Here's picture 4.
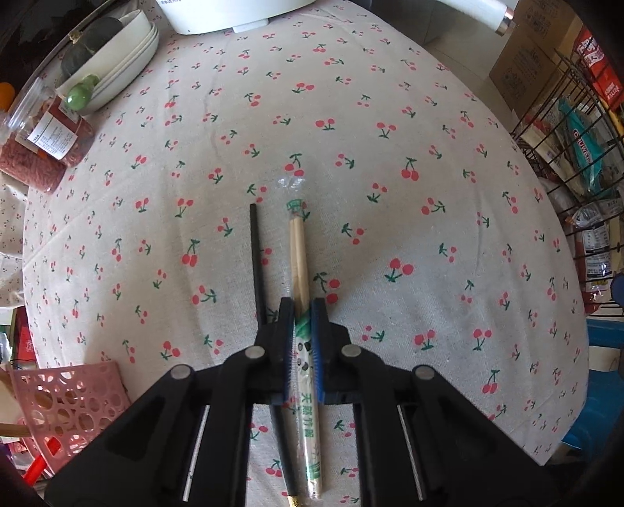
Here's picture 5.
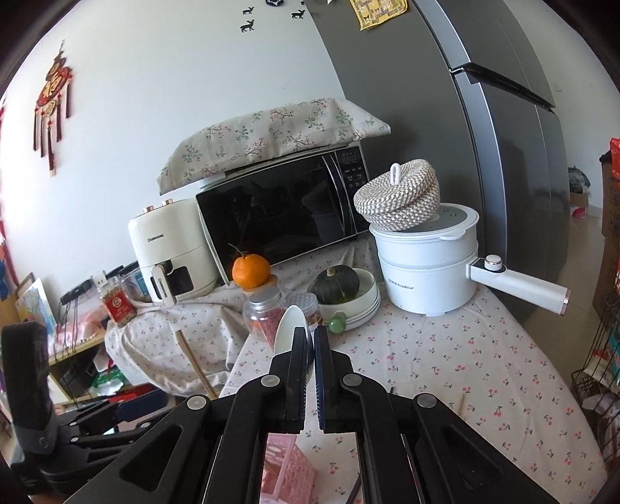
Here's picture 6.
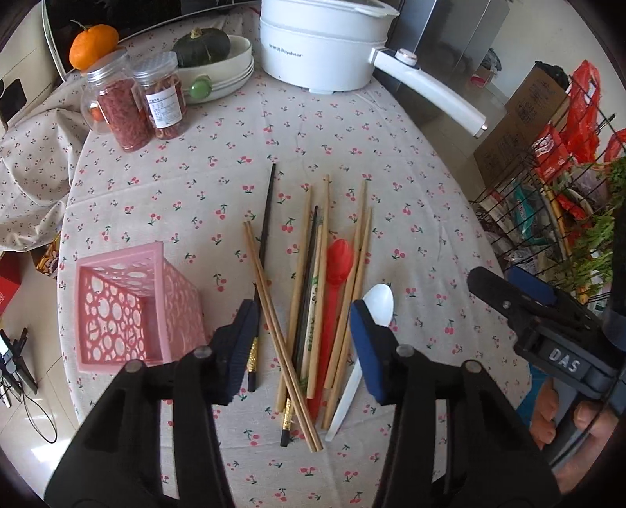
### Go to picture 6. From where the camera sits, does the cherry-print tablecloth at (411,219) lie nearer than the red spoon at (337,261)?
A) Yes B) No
B

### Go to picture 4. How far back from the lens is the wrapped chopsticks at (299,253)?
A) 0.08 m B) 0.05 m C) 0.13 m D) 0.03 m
C

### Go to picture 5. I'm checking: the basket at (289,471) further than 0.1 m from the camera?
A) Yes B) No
A

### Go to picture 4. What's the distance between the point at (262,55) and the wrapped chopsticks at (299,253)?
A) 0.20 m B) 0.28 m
A

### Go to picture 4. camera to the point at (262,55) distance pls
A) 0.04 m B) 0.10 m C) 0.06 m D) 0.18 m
D

